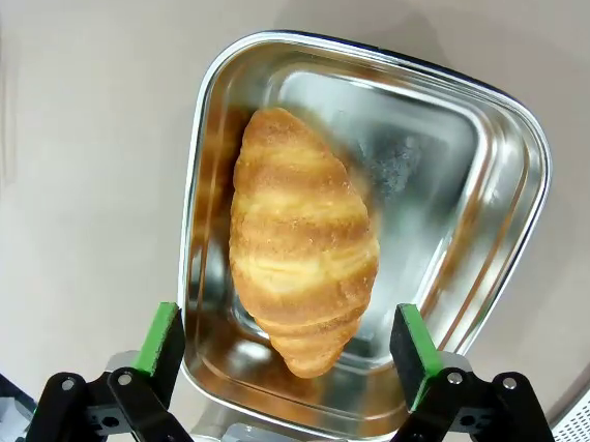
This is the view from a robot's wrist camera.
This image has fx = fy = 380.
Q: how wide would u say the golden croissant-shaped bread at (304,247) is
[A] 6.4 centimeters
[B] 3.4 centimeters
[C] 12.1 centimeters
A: [A] 6.4 centimeters
